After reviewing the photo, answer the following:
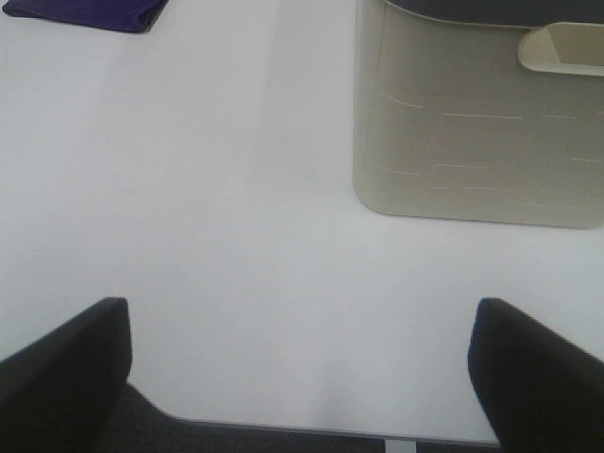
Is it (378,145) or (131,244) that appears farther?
(131,244)

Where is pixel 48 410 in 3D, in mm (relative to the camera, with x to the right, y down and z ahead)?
(-43, 34, 81)

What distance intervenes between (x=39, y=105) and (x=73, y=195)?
0.397 ft

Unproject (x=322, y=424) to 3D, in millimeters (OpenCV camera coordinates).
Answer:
(13, 137, 305)

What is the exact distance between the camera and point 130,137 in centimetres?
43.6

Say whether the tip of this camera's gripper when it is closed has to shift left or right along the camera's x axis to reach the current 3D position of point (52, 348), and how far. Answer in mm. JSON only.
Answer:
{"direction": "left", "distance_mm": 47}

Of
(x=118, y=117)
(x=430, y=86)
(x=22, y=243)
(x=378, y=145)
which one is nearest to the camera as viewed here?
(x=430, y=86)

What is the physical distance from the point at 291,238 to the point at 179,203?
0.100 m

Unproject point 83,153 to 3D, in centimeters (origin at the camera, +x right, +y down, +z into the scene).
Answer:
(-19.5, -5.1, 42.4)

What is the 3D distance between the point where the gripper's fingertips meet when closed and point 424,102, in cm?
19.0

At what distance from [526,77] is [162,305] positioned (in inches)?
10.91

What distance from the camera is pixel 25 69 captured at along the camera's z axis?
48.4cm

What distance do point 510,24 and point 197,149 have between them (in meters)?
0.285

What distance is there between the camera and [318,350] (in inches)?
13.01

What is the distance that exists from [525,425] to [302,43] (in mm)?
474

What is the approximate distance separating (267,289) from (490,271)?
17.2 centimetres

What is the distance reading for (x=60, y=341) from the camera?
0.091 metres

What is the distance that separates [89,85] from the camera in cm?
47.3

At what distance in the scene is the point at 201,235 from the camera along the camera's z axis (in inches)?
14.96

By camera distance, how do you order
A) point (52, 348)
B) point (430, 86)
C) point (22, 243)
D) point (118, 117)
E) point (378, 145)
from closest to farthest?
point (52, 348)
point (430, 86)
point (378, 145)
point (22, 243)
point (118, 117)

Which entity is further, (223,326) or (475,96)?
(223,326)

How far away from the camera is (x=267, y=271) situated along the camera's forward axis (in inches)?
14.30

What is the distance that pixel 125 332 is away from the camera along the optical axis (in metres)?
0.116

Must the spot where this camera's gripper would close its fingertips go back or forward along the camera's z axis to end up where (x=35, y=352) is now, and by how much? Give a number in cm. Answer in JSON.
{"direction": "back", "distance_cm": 3.3}

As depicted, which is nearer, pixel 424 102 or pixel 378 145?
pixel 424 102

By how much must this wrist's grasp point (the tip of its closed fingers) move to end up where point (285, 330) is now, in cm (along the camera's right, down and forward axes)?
(-1.2, 5.5, 21.8)

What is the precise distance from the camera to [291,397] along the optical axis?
314 millimetres
